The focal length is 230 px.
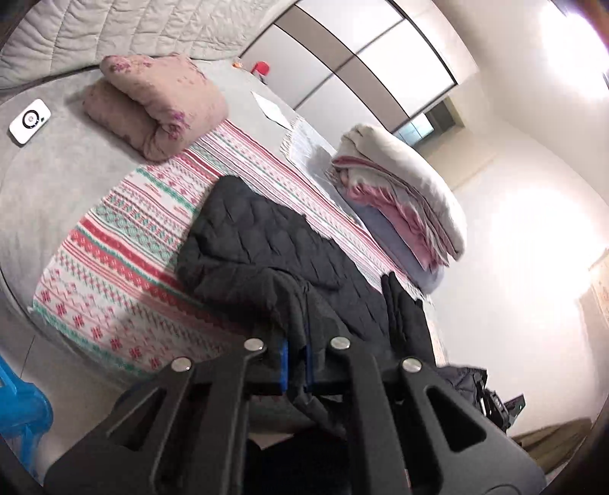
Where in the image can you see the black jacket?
[266,243]

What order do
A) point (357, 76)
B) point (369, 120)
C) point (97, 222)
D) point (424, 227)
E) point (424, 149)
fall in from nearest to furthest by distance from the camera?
1. point (97, 222)
2. point (424, 227)
3. point (357, 76)
4. point (369, 120)
5. point (424, 149)

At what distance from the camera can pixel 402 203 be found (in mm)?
995

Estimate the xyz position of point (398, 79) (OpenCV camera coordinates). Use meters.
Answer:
(1.053, -1.642, 1.805)

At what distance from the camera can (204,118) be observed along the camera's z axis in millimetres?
414

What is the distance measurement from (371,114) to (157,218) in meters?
2.41

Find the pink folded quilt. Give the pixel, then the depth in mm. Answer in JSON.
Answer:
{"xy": [156, 102], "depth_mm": 301}

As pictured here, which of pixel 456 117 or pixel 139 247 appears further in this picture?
pixel 456 117

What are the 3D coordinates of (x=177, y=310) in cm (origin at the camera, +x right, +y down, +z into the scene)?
(-17.6, 10.4, 30.4)

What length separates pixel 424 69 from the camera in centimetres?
166.3

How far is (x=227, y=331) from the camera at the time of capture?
0.35 m

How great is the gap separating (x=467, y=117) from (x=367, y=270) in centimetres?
307.6

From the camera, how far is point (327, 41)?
1621 millimetres

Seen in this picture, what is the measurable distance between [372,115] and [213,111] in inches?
86.21

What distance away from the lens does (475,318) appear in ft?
3.94

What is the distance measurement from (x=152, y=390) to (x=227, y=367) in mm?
27

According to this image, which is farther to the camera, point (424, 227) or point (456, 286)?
point (456, 286)

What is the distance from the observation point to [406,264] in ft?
3.93

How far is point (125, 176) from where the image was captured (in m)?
0.34
